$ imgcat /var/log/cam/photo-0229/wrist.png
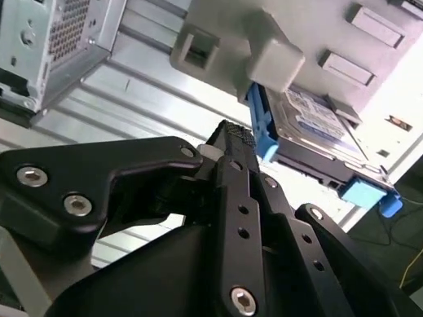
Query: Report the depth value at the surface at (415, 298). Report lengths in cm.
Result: Depth: 175.9 cm.
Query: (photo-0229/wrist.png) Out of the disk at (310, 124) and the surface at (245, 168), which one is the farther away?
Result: the disk at (310, 124)
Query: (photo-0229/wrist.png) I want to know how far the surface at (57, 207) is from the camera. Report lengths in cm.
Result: The surface at (57, 207) sits about 6.7 cm away.
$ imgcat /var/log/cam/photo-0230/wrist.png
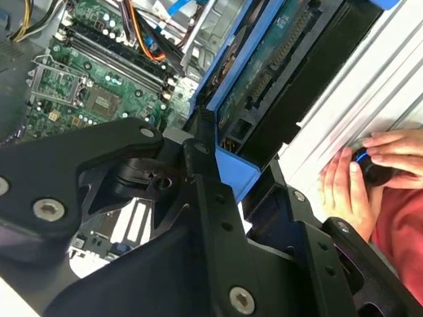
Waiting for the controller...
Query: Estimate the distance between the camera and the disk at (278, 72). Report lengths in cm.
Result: Looks like 11.7 cm.
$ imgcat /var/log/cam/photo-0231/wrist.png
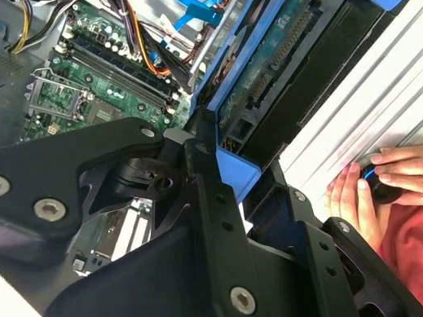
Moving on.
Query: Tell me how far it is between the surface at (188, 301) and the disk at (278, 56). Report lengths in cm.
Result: Roughly 8.6 cm.
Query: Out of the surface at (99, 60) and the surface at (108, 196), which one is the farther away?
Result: The surface at (99, 60), it's more distant.
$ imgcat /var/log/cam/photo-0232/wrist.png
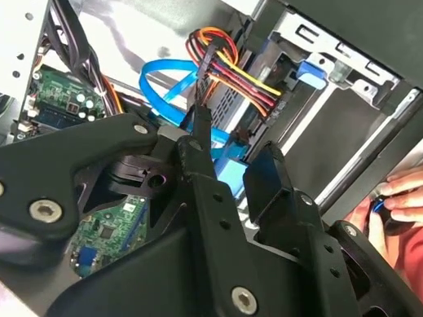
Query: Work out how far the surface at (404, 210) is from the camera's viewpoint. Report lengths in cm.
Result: 42.3 cm, roughly.
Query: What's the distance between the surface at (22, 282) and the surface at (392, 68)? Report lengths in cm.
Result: About 18.6 cm.
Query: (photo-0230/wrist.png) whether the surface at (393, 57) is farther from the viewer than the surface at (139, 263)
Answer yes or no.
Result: Yes
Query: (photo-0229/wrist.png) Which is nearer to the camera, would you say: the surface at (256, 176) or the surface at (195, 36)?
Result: The surface at (256, 176) is closer.
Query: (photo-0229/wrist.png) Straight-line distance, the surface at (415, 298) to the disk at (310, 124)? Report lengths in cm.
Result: Straight line: 199.3 cm.
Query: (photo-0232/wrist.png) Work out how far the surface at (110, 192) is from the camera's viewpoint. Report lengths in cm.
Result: It's 10.9 cm away.
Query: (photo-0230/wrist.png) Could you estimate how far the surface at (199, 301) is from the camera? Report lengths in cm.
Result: Somewhere near 6.4 cm.
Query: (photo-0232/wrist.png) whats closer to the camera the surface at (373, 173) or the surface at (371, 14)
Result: The surface at (371, 14) is the nearer one.
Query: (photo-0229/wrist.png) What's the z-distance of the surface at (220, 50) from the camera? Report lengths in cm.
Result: 33.6 cm from the camera.
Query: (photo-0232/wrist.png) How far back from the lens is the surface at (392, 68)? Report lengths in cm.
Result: About 17.0 cm.
